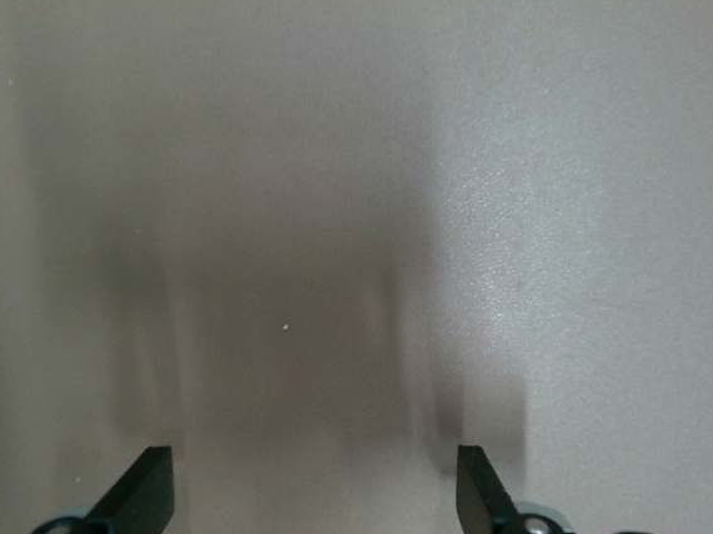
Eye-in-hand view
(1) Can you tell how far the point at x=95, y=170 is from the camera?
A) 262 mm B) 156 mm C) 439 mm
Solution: B
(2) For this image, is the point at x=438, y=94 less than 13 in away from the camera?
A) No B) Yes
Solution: B
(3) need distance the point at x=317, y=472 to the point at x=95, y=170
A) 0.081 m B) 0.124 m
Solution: B
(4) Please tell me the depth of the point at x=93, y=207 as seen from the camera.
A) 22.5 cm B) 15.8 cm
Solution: B
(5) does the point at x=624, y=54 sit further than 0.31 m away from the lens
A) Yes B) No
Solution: B
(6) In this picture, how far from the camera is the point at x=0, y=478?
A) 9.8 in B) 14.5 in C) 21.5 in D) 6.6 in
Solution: D
